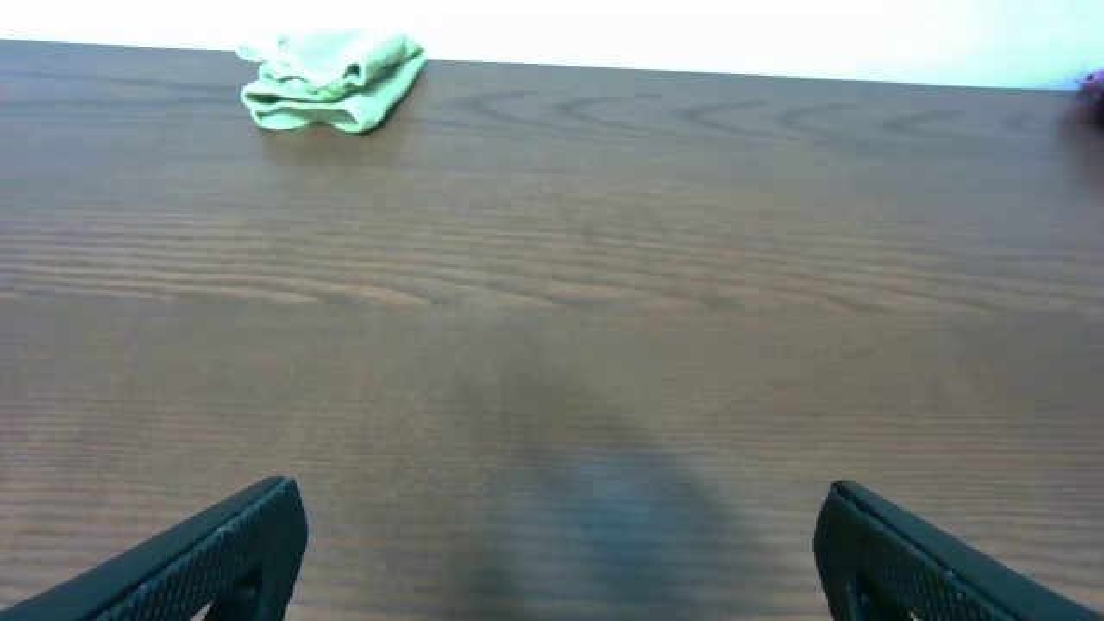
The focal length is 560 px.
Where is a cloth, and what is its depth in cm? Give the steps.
Pixel: (335, 75)
Endpoints: (257, 81), (413, 81)
Apparent size = 413 - 257 = 156 px
True size: about 12.4 cm
Depth = focal length * true size / apparent size = 560 * 12.4 / 156 = 44.5 cm
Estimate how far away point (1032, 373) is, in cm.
31.0
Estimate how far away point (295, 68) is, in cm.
42.9
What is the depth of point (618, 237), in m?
0.374
